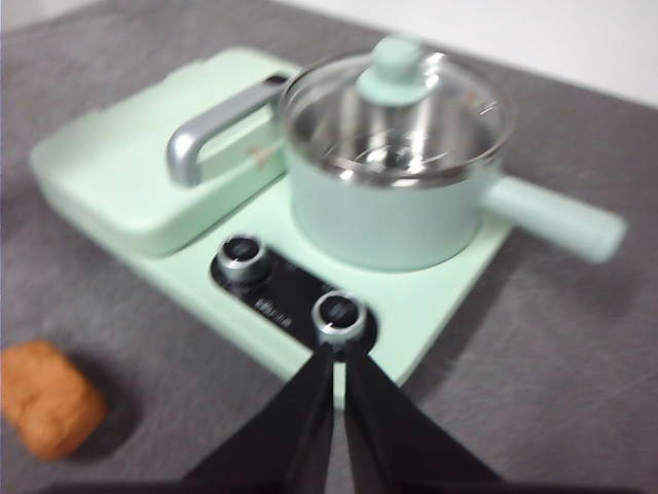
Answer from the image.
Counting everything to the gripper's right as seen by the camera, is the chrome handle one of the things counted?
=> no
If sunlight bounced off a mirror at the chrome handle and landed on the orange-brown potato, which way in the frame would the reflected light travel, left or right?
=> left
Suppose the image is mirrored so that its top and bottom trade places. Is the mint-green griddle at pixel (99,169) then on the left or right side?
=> left
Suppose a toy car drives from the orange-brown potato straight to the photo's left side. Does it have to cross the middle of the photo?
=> no
